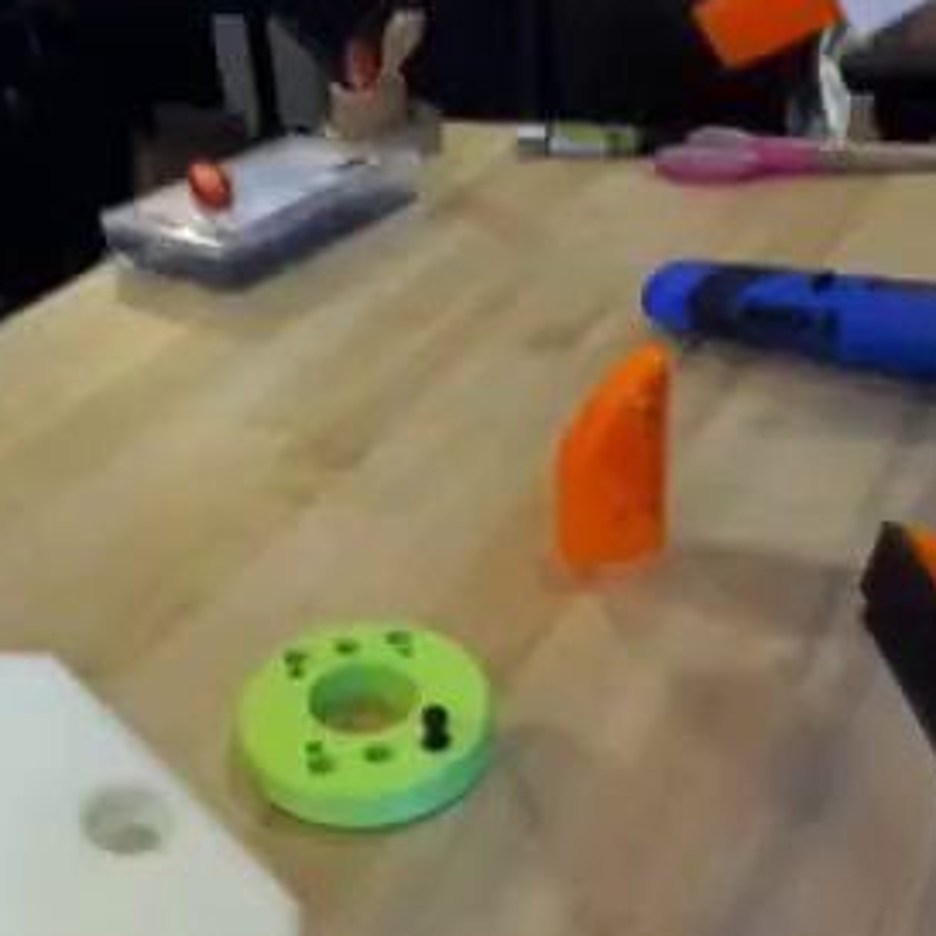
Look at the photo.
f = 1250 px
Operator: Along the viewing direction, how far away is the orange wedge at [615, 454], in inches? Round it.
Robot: I'd say 19 in.
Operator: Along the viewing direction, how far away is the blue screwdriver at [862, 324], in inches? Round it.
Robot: I'd say 23 in.
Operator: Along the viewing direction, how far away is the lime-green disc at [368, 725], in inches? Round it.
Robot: I'd say 17 in.
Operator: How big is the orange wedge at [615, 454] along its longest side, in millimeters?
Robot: Around 83 mm long.
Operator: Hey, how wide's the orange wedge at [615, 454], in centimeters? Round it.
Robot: My estimate is 4 cm.
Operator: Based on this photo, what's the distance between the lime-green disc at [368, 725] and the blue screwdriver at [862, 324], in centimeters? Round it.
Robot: They're about 33 cm apart.
